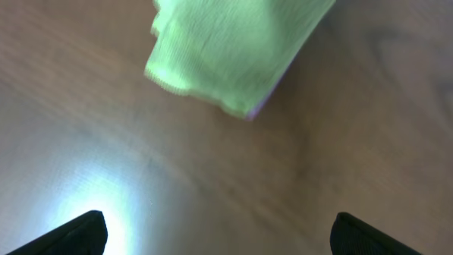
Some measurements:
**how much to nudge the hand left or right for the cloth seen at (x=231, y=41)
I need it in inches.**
right: 0.5 inches

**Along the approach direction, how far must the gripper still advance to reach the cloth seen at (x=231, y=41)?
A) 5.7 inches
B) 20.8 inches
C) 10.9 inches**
A)

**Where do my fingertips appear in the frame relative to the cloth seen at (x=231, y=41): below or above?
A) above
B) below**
B)

